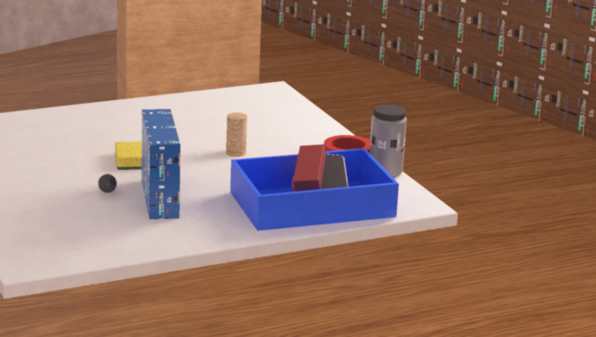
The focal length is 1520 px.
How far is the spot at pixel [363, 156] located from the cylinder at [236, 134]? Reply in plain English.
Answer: Just about 1.0 ft.
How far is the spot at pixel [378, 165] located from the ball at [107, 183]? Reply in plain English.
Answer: Just about 1.9 ft.
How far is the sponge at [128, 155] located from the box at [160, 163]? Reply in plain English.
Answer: Just about 1.0 ft.
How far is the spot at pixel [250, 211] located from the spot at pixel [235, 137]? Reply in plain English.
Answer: Just about 1.1 ft.
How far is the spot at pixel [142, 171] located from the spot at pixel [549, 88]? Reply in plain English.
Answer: Just about 11.3 ft.
